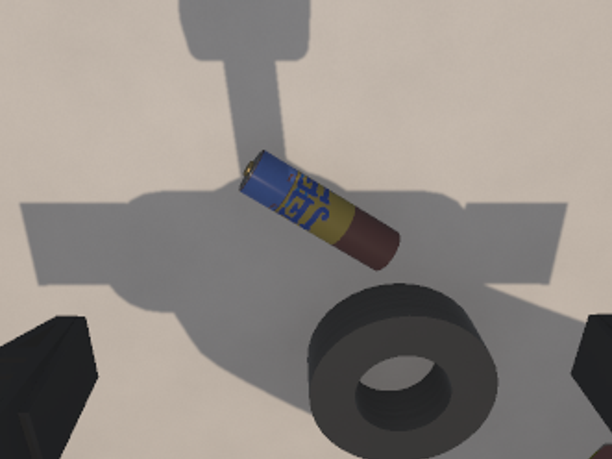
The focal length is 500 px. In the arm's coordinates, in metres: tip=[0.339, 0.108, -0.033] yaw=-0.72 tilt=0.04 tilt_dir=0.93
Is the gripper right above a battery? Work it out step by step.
Battery: at (318, 211)
Going straight down, the gripper lands at: (322, 237)
Error right in the picture ≈ -0.001 m
Error up in the picture ≈ 0.009 m
Picture right, in the arm's axes = (cos(yaw), sin(yaw)) = (cos(-0.72), sin(-0.72)) = (0.752, -0.659)
Picture up, in the arm's axes = (-sin(yaw), cos(yaw)) = (0.659, 0.752)
Move = error right × picture right + error up × picture up = -0.001 × (0.752, -0.659) + 0.009 × (0.659, 0.752) = (0.005, 0.007) m
Target = tip + move = (0.339, 0.108) + (0.005, 0.007) = (0.344, 0.115) m
Distance to move = √(0.005² + 0.007²) = 0.009 m
Lined up (within 0.02 m)? 0.009 < 0.02, so yes
